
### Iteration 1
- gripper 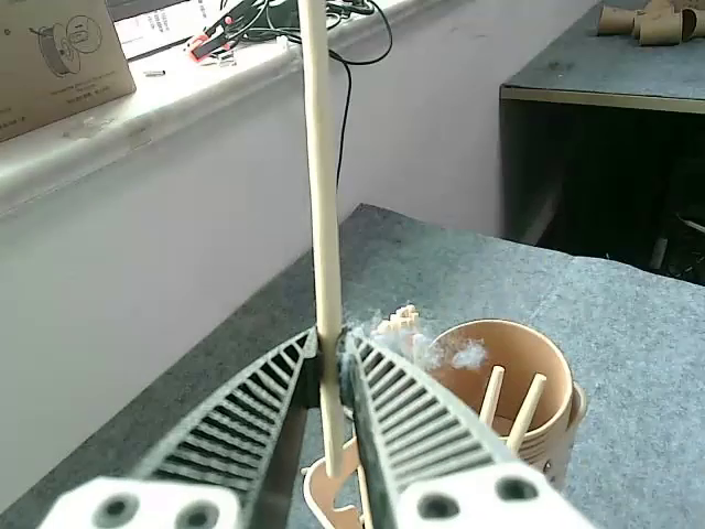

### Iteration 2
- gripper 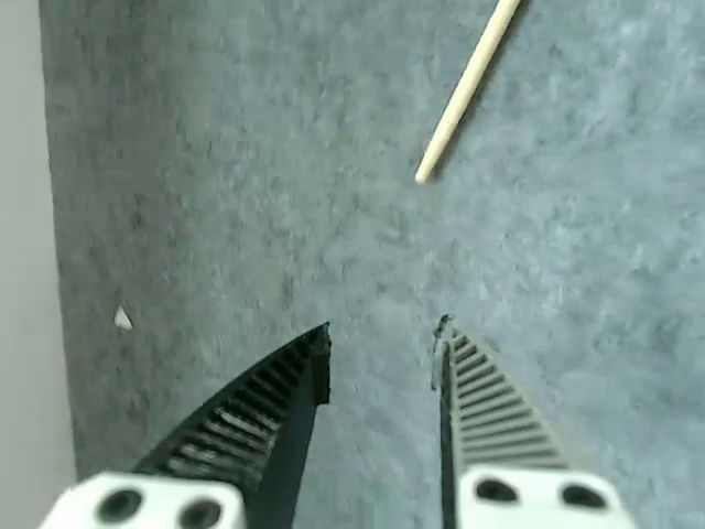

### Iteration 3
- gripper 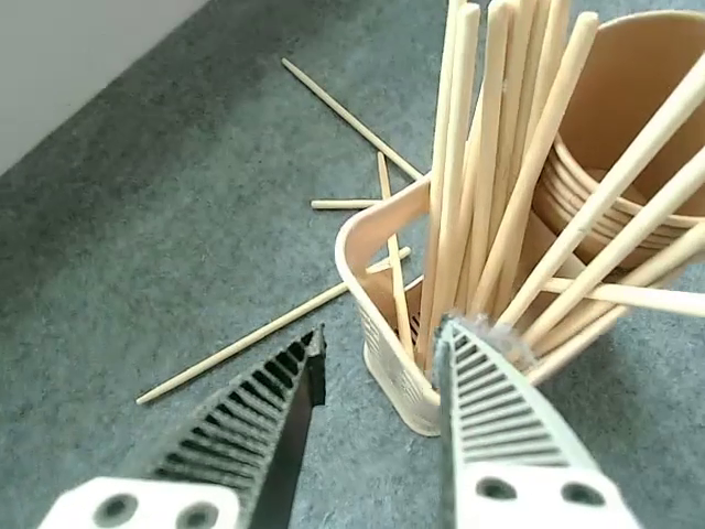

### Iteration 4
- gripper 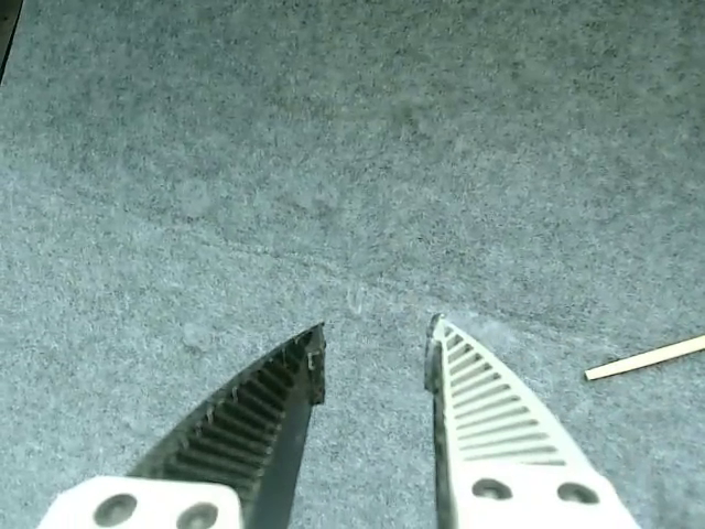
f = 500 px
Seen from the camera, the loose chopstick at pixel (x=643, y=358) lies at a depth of 23 centimeters.
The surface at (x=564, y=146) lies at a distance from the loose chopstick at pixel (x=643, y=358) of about 11 centimeters.
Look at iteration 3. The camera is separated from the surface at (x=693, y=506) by 26 centimeters.
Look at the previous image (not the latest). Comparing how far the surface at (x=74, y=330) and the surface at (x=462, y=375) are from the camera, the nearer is the surface at (x=462, y=375).
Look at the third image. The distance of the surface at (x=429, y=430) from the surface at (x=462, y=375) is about 19 centimeters.
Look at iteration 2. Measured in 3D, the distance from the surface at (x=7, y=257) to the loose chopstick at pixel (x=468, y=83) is 25 centimeters.
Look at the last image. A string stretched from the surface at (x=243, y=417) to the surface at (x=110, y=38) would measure 30 centimeters.
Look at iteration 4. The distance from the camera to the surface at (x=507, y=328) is 25 centimeters.
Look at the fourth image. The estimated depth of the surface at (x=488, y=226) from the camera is 25 centimeters.
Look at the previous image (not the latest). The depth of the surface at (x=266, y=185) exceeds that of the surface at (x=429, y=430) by 8 centimeters.
